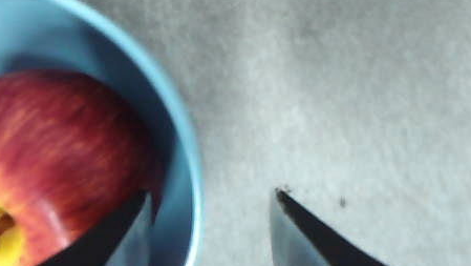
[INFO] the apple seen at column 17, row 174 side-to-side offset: 4.9 centimetres left
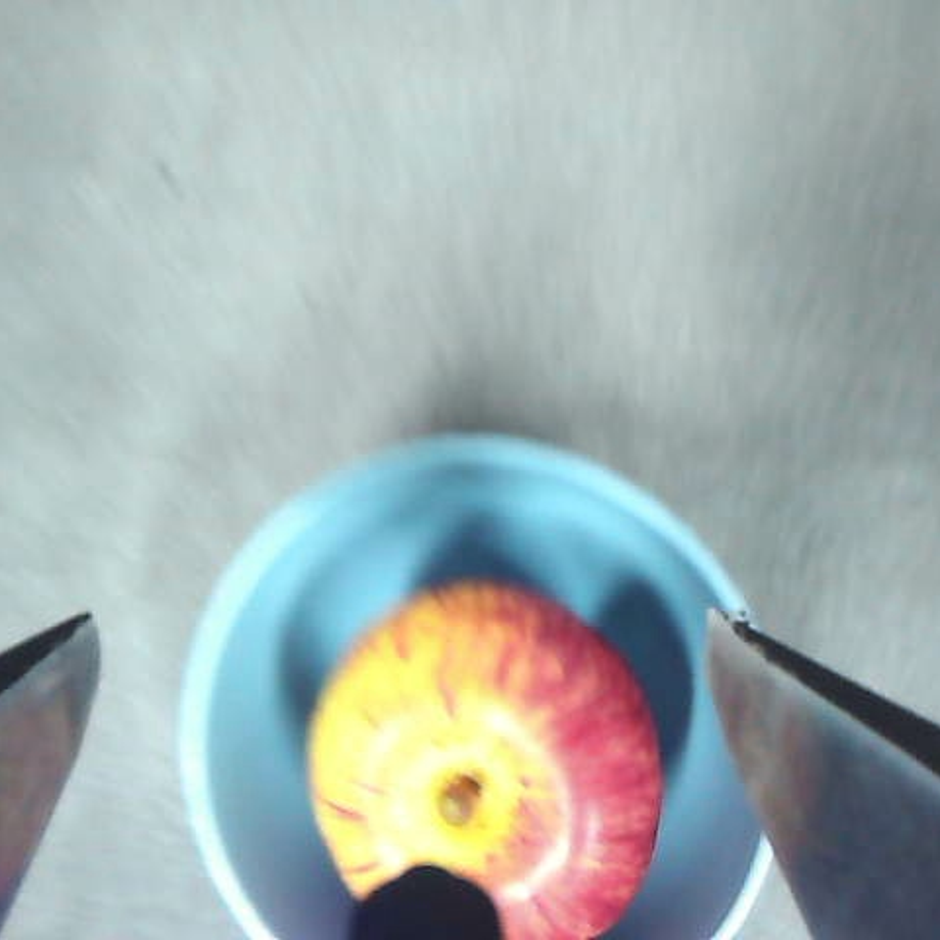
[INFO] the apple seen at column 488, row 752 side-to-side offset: 1.4 centimetres right
